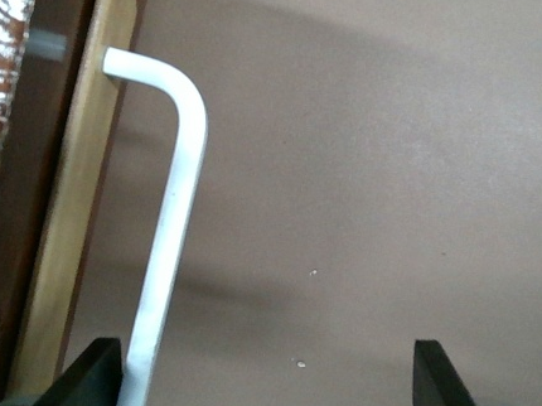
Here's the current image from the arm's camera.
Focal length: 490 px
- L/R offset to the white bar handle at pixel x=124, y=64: 3.9 centimetres to the left
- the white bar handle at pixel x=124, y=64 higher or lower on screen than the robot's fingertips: higher
